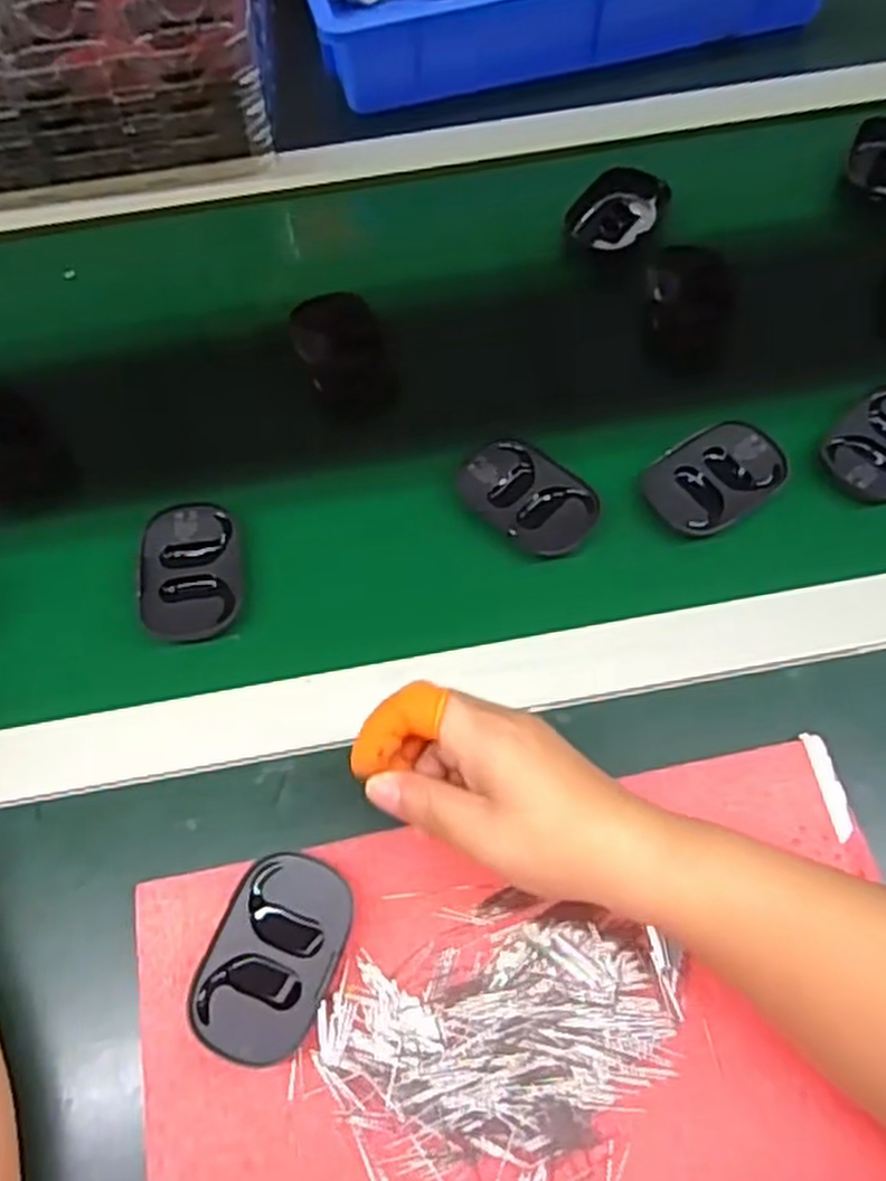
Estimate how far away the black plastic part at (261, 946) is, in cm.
39.2
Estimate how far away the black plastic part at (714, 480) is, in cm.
51.7
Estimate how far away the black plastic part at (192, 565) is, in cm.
50.4
